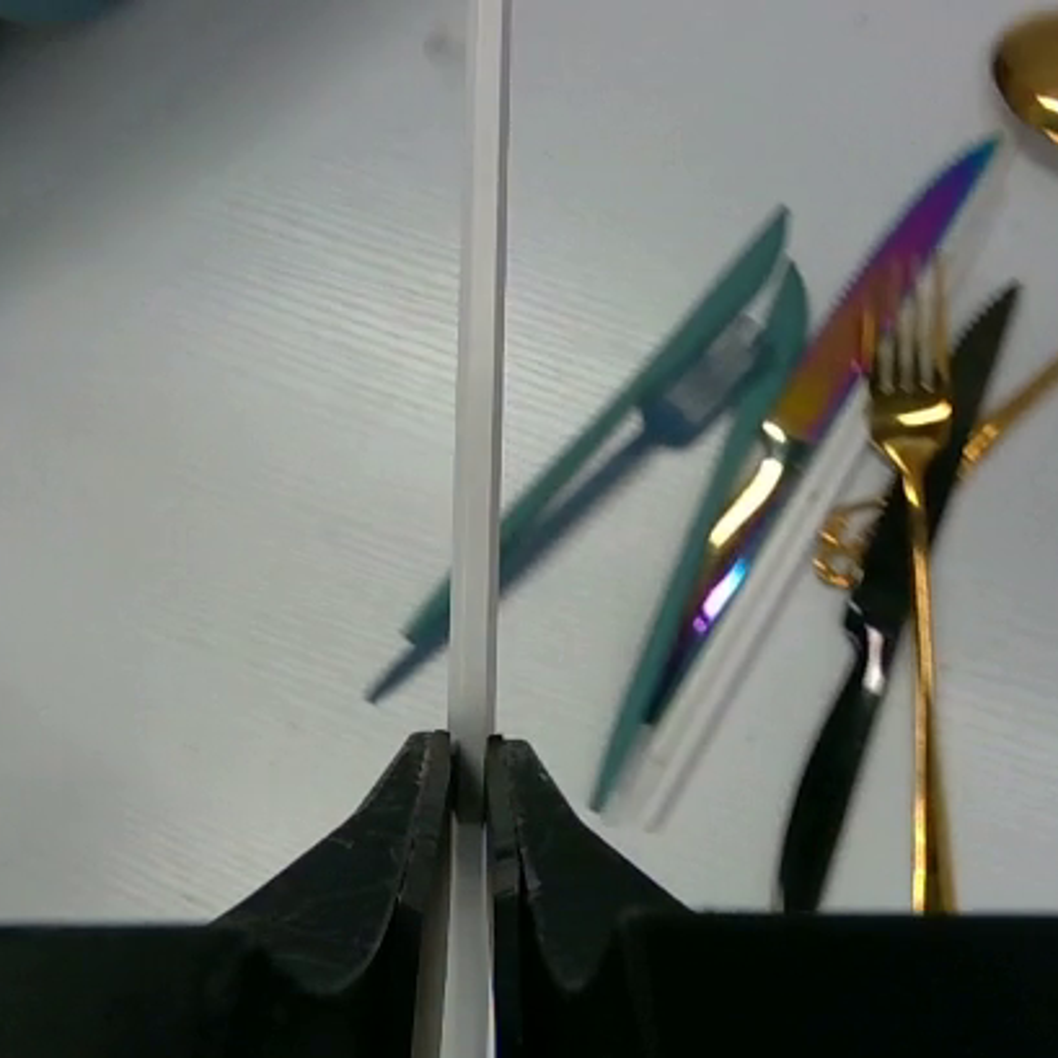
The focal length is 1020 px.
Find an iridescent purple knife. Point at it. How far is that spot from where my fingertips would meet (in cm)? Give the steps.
Where the fingertips would meet: at (467, 759), depth ≈ 14.9 cm
Iridescent purple knife: at (823, 381), depth ≈ 32.5 cm
Forward = object depth − fingertip depth = 32.5 − 14.9 = 17.6 cm
Right of the fingertips ≈ 11.4 cm
Down from the fingertips ≈ -9.6 cm
Straight-line distance = √(forward² + right² + down²) = √(17.6² + 11.4² + (-9.6)²) = 23.1 cm
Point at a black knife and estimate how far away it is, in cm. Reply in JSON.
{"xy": [875, 614], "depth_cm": 31.9}
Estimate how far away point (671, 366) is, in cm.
33.6
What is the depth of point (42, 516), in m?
0.382
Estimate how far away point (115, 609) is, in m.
0.373
